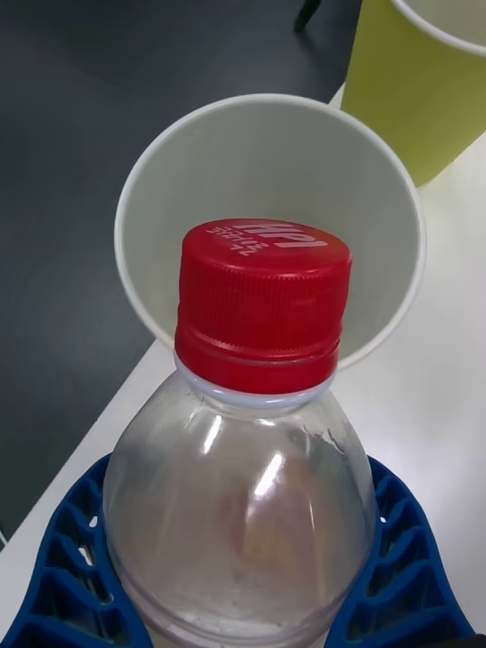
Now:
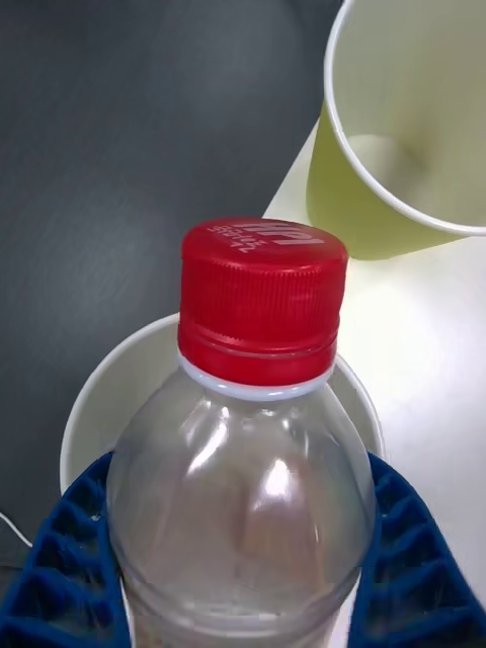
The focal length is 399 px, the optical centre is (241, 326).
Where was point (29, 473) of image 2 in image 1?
[24, 467]
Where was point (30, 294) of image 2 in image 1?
[55, 287]
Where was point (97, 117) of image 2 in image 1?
[139, 138]
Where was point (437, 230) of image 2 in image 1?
[468, 53]
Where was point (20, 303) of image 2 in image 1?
[43, 295]
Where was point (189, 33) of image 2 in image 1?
[228, 77]
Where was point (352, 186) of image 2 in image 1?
[391, 36]
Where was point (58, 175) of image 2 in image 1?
[97, 184]
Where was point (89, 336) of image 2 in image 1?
[105, 330]
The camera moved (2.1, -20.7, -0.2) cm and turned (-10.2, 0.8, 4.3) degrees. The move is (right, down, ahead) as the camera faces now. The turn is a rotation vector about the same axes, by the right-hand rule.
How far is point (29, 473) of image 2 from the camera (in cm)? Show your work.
In image 1: (24, 467)
Lens distortion: small
Corrected for the turn = (24, 467) rotated by (10.2, -0.8, -4.3) degrees = (36, 407)
Disparity in y = 407 - 473 = -66 px
Pixels from centre = 407 - 326 = 81 px
Depth = (focal length * move down - pixels from centre * move ahead) / disparity = (399 * (-20.7) - 81 * (-0.2)) / (-66) = (-8259.3 - (-16.2)) / (-66) = -8243.1 / (-66) = 124.9 cm
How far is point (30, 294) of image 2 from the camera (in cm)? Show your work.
In image 1: (55, 287)
Lens distortion: small
Corrected for the turn = (55, 287) rotated by (10.2, -0.8, -4.3) degrees = (37, 228)
Disparity in y = 228 - 294 = -66 px
Pixels from centre = 228 - 326 = -98 px
Depth = (focal length * move down - pixels from centre * move ahead) / disparity = (399 * (-20.7) - (-98) * (-0.2)) / (-66) = (-8259.3 - 19.6) / (-66) = -8278.9 / (-66) = 125.4 cm
